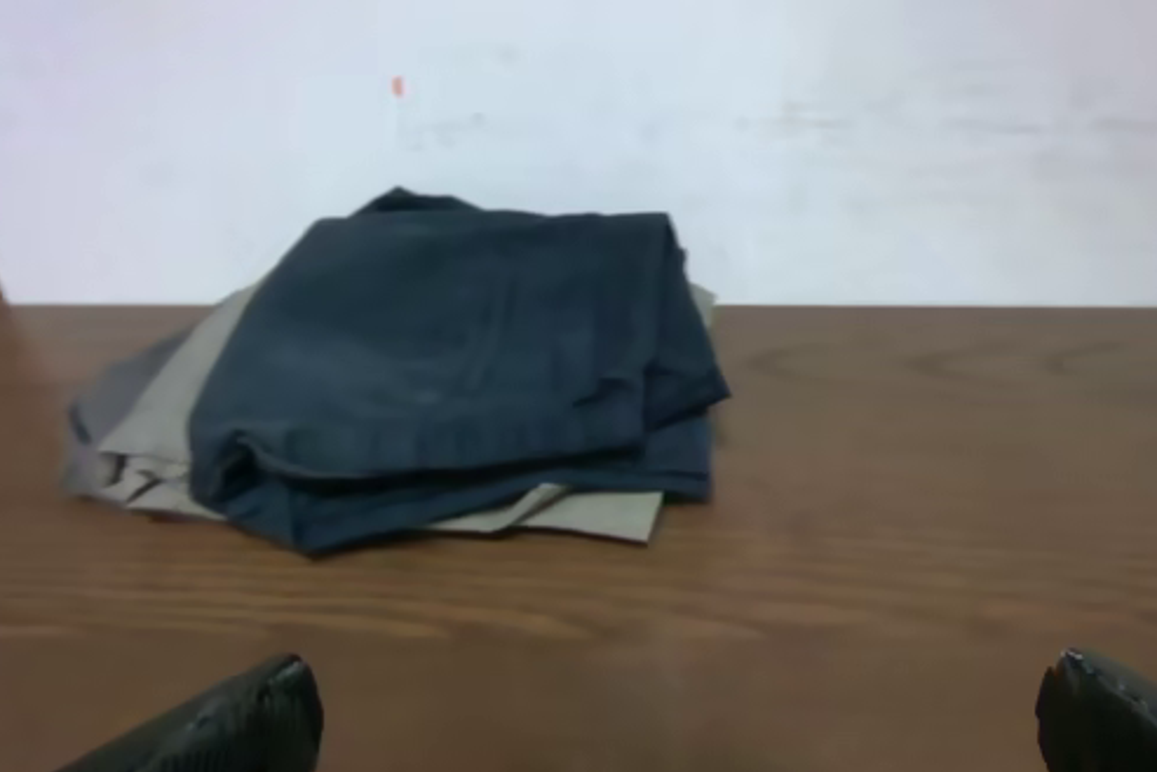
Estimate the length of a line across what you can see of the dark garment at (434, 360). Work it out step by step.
Real size ≈ 25.1 cm
Edge pixels: (205, 393), (700, 322)
Apparent size = √((700 − 205)² + (393 − 322)²) = 500 px
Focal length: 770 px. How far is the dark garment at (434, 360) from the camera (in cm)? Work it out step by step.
Distance from the camera = focal length × real size ÷ apparent size = 770 × 25.1 ÷ 500 = 38.7 cm
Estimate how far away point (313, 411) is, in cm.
34.0
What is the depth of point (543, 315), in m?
0.425
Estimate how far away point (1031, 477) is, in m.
0.416
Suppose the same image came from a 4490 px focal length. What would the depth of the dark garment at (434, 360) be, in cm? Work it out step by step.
Distance from the camera = focal length × real size ÷ apparent size = 4490 × 25.1 ÷ 500 = 225.4 cm
